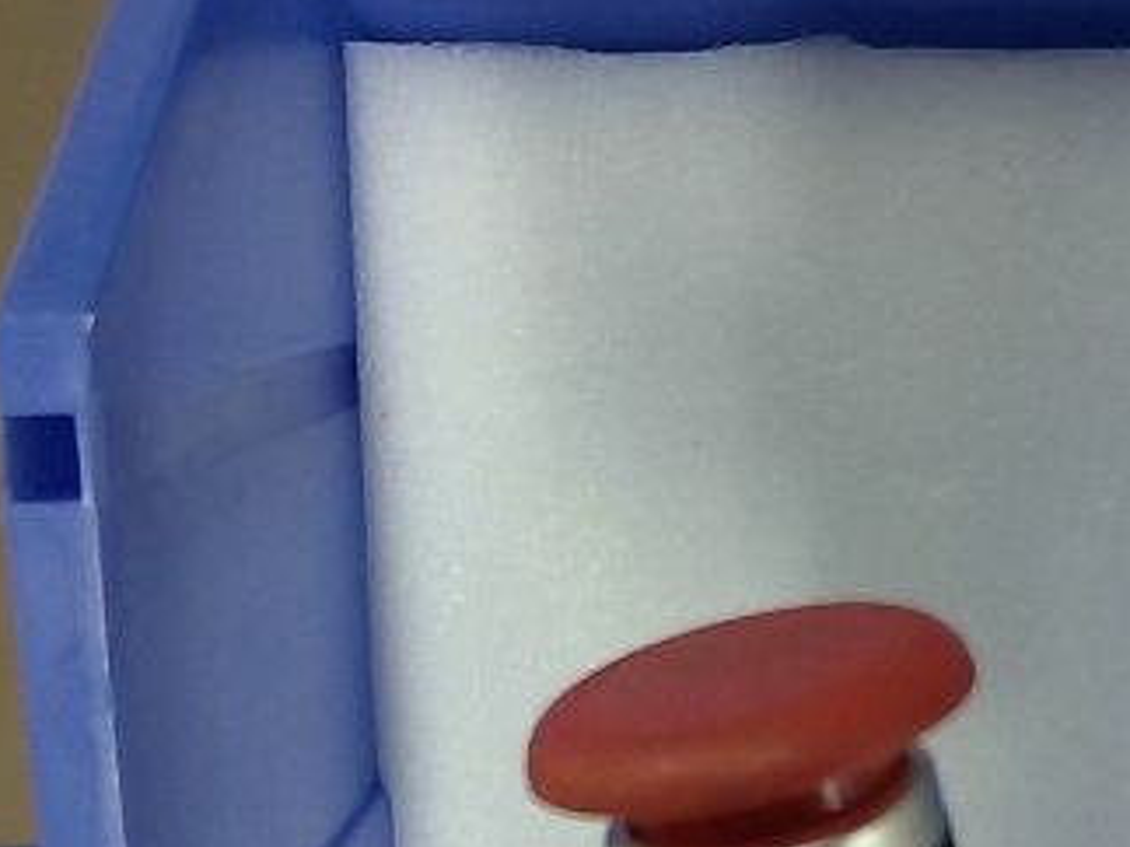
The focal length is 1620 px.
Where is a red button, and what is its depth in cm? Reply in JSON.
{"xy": [757, 729], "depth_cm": 15.1}
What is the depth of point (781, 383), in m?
0.29
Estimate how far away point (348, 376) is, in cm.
28.7
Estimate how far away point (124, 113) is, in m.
0.21
